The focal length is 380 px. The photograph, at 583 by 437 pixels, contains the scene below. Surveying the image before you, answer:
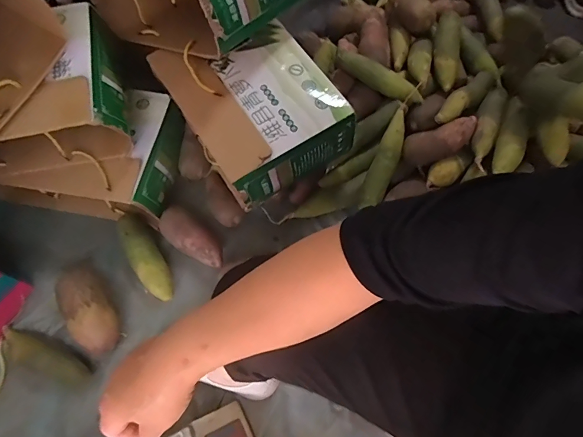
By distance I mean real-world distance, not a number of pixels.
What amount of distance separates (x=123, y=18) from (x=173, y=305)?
616mm

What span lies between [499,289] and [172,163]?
0.771 m

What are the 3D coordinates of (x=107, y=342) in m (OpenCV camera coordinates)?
(-0.336, 0.229, 0.740)

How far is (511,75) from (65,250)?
1.076 m

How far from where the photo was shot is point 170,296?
0.787m

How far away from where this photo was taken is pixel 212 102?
729mm

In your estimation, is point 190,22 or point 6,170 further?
point 6,170

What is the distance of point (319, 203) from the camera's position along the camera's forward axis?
0.885 meters

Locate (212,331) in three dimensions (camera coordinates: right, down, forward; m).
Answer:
(-0.061, 0.088, 0.308)

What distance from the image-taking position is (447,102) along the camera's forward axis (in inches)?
32.19

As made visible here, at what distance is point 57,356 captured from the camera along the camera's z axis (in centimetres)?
74.2

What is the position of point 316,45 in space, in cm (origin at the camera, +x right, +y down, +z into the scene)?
(7.0, -46.1, 102.4)

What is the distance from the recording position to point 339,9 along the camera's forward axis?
1.067m

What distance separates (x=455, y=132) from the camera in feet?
2.540

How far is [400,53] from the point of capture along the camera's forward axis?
926 mm

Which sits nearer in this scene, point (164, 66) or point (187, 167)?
point (164, 66)

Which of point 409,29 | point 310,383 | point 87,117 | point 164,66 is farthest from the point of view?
point 409,29

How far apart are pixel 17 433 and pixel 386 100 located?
1.007m

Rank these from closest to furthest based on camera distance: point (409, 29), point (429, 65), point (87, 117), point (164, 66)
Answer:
point (87, 117) < point (164, 66) < point (429, 65) < point (409, 29)

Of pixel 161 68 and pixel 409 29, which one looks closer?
pixel 161 68

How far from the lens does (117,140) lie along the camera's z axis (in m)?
0.808

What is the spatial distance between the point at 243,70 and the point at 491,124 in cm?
51.6

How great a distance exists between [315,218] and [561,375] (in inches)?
26.18
